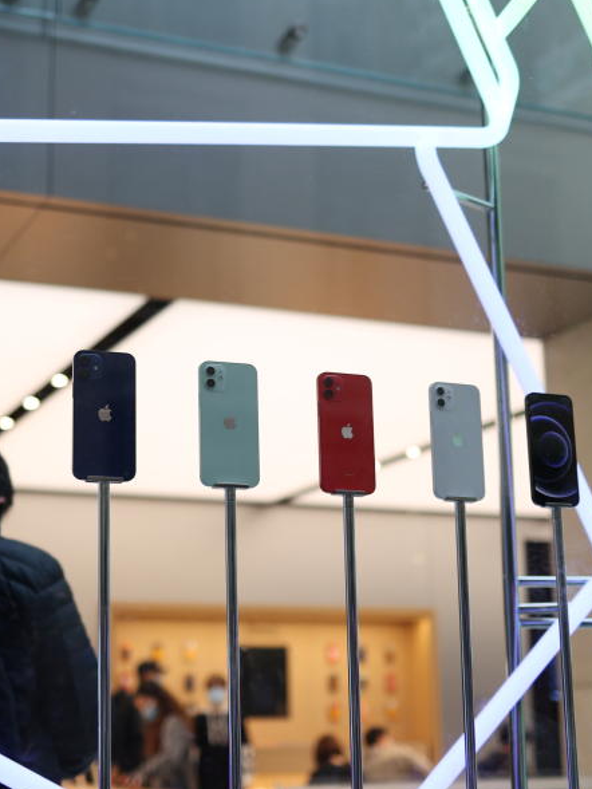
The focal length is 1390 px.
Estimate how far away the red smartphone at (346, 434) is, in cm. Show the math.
Edge pixels: (343, 372), (347, 495)
Actual span across the line of sight: about 17.2 cm
Span in pixels = sqrt((347 - 343)^2 + (495 - 372)^2) = 123 px
Distance = focal length * actual span / span in pixels = 1390 * 17.2 / 123 = 194.4 cm
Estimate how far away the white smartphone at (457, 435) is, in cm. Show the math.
Edge pixels: (454, 383), (460, 502)
Actual span across the line of sight: about 18.1 cm
Span in pixels = sqrt((460 - 454)^2 + (502 - 383)^2) = 119 px
Distance = focal length * actual span / span in pixels = 1390 * 18.1 / 119 = 211.4 cm
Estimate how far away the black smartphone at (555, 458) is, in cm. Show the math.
Edge pixels: (548, 393), (555, 508)
Actual span across the line of sight: about 16.2 cm
Span in pixels = sqrt((555 - 548)^2 + (508 - 393)^2) = 115 px
Distance = focal length * actual span / span in pixels = 1390 * 16.2 / 115 = 195.8 cm
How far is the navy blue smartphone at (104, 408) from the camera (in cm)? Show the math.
Edge pixels: (104, 351), (104, 482)
Actual span across the line of sight: about 16.2 cm
Span in pixels = 482 - 351 = 131 px
Distance = focal length * actual span / span in pixels = 1390 * 16.2 / 131 = 171.9 cm
